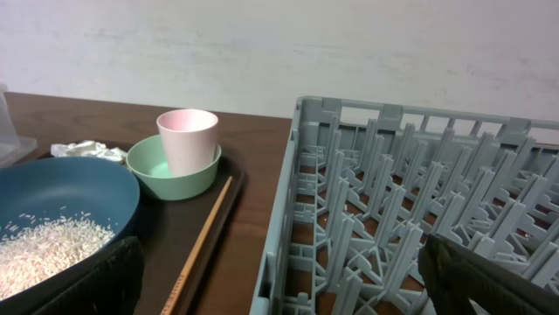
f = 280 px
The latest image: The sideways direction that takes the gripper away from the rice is right.
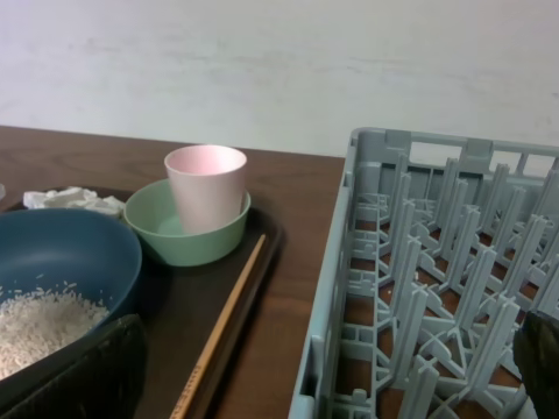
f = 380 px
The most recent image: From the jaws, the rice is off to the left as seen in the photo.
